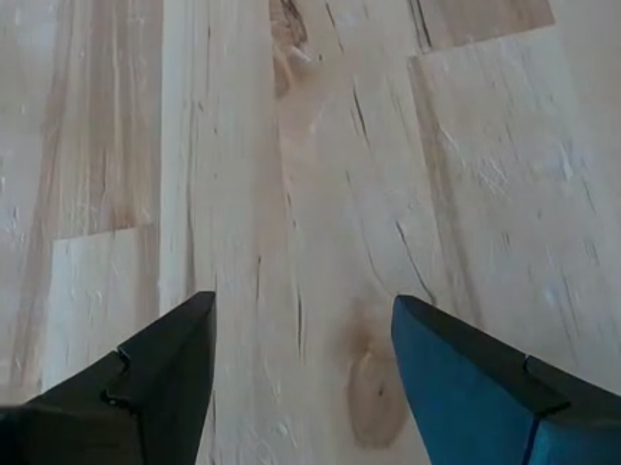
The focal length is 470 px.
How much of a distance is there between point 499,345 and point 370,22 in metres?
0.119

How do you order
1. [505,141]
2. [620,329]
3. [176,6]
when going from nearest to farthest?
[620,329]
[505,141]
[176,6]

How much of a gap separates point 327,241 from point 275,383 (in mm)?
43

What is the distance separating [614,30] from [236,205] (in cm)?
12.0

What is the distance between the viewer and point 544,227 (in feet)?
0.414

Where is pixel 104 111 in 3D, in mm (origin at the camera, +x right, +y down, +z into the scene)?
(-81, -48, 176)

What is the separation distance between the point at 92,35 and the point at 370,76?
12.3 centimetres

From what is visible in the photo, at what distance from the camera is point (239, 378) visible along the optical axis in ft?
0.434

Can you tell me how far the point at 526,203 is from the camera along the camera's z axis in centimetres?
12.9

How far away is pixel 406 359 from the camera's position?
0.099 meters

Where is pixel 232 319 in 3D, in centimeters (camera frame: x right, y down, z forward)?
(-2.4, 2.6, 13.8)

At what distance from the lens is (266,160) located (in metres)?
0.152

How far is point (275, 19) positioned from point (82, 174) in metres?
0.092

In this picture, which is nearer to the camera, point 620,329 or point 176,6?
point 620,329

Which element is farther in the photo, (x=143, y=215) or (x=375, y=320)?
(x=143, y=215)

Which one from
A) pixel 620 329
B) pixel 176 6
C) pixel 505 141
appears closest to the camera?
pixel 620 329

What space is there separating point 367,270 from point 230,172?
0.184 ft

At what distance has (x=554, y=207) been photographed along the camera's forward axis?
127 millimetres

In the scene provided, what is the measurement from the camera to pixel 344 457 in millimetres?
120

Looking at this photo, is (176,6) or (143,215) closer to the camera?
(143,215)

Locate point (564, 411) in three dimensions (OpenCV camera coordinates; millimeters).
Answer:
(32, 23, 61)

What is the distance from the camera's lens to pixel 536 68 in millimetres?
140

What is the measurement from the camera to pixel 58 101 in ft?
0.603
